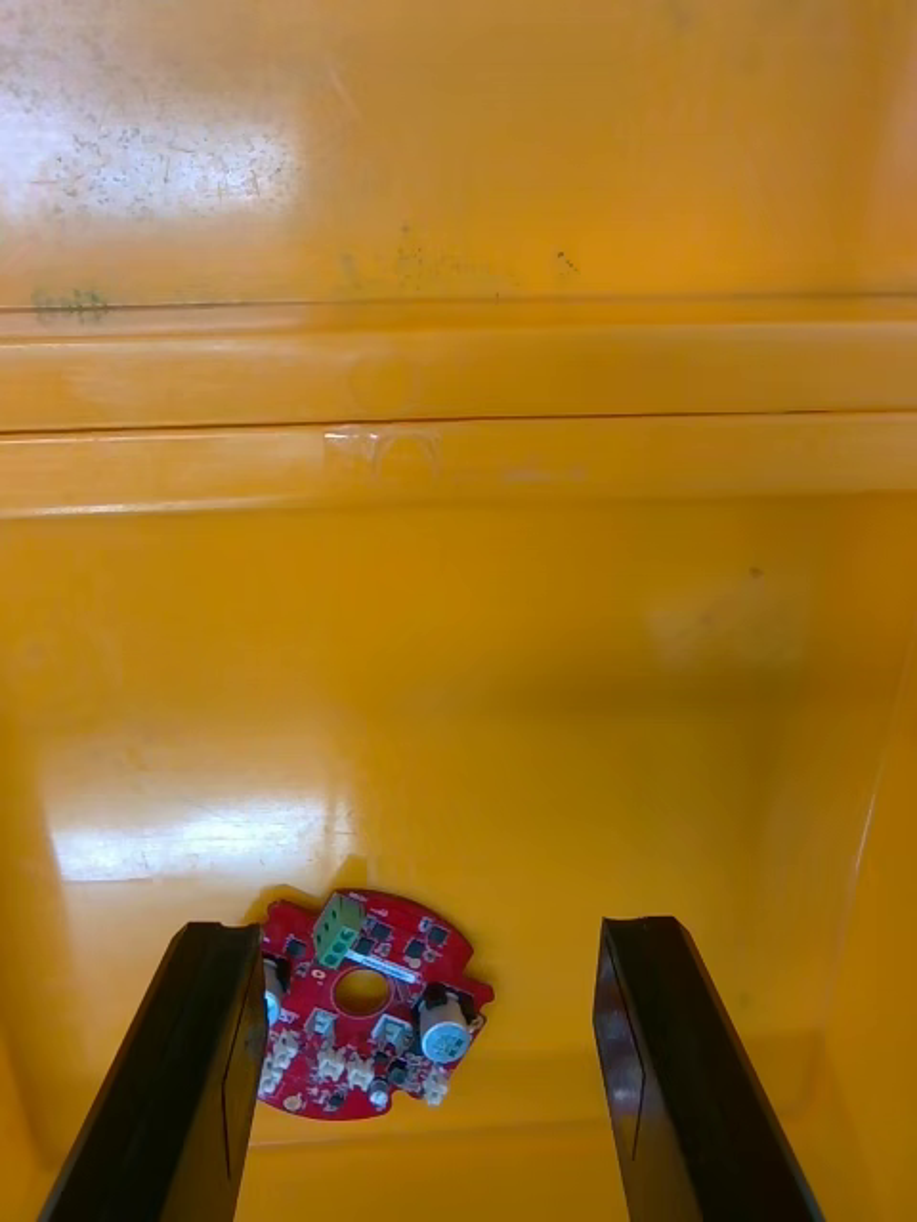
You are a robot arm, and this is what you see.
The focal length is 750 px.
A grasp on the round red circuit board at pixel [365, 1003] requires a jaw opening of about 7.1cm.
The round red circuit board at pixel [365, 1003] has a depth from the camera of 25.8cm.
